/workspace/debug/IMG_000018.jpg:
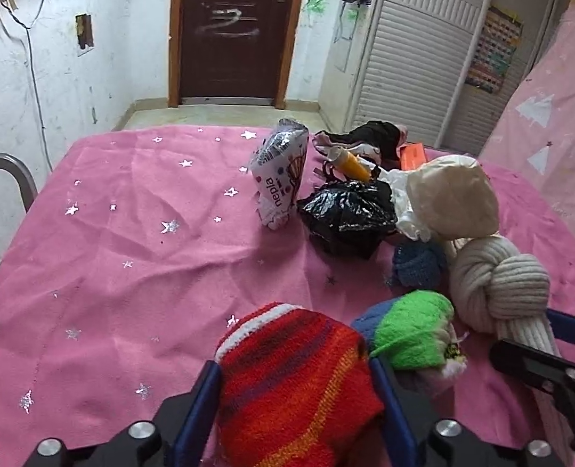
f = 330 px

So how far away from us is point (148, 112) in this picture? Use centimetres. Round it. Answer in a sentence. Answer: The scene depth at point (148, 112) is 221 cm.
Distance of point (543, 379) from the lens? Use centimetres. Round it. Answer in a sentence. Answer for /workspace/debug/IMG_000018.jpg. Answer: The scene depth at point (543, 379) is 11 cm.
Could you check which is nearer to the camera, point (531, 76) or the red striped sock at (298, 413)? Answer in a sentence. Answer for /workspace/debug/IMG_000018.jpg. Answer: Between point (531, 76) and the red striped sock at (298, 413), the one closer to the camera is the red striped sock at (298, 413).
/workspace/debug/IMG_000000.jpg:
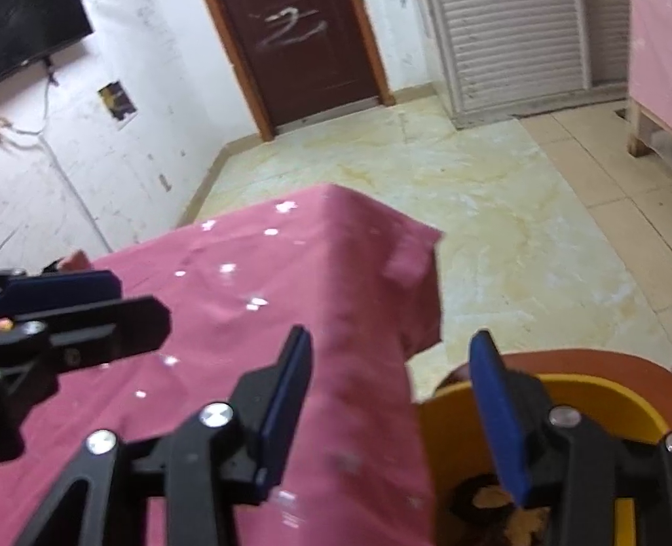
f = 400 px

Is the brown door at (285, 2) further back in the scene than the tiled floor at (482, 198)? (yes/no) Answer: Yes.
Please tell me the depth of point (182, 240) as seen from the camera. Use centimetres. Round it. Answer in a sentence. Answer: In this image, the depth of point (182, 240) is roughly 34 cm.
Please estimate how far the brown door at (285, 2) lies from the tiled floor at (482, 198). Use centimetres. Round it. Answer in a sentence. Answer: Measured in 3D, the distance from the brown door at (285, 2) to the tiled floor at (482, 198) is 170 cm.
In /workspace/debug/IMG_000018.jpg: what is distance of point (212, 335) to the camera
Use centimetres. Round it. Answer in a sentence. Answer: Looking through the camera, point (212, 335) is about 14 cm away.
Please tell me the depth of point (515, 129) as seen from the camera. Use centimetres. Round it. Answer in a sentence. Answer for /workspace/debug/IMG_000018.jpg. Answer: The z-distance from the camera to point (515, 129) is 138 cm.
